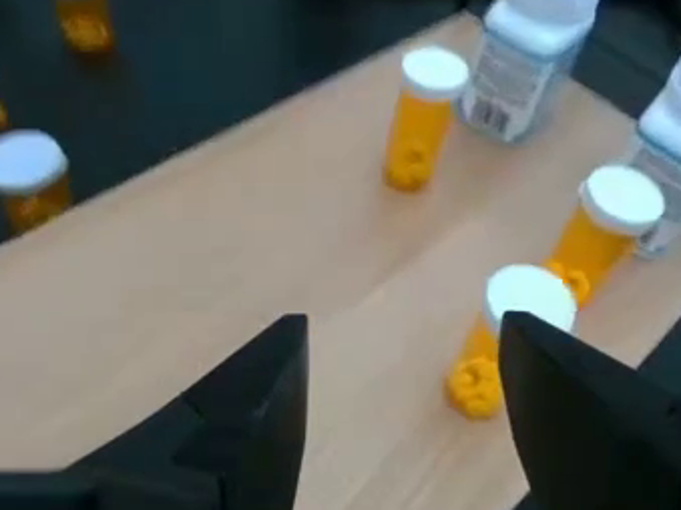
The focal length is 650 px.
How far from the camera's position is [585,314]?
0.855 ft

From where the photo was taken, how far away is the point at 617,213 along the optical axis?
0.693 feet

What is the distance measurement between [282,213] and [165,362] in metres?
0.080

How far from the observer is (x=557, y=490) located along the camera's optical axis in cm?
8.5

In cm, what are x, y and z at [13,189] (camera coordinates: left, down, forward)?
(19.1, -3.8, 37.4)

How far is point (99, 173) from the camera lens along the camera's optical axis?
46.8 centimetres

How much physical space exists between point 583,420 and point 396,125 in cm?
20.3

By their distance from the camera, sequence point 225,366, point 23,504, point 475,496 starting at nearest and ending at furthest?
point 23,504
point 225,366
point 475,496

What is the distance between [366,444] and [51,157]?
0.907 feet

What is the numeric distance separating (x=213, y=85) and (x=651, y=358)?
15.34 inches

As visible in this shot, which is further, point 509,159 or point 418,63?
point 509,159

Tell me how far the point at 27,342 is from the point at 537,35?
0.763ft

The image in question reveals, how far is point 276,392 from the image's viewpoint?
0.256 ft

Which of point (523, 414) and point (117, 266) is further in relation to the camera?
point (117, 266)

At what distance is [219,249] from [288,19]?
16.04 inches

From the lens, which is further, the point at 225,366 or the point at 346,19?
the point at 346,19

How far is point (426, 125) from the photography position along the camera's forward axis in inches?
10.23

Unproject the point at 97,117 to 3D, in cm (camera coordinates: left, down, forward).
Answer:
(19.0, -10.8, 50.1)

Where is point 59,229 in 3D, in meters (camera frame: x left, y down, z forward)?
(0.113, -0.010, 0.259)

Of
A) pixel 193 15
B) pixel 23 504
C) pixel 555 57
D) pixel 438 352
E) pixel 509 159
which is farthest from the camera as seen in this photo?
pixel 193 15

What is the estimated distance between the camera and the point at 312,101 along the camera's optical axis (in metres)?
0.322

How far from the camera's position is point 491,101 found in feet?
0.982

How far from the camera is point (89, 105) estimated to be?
1.671 ft
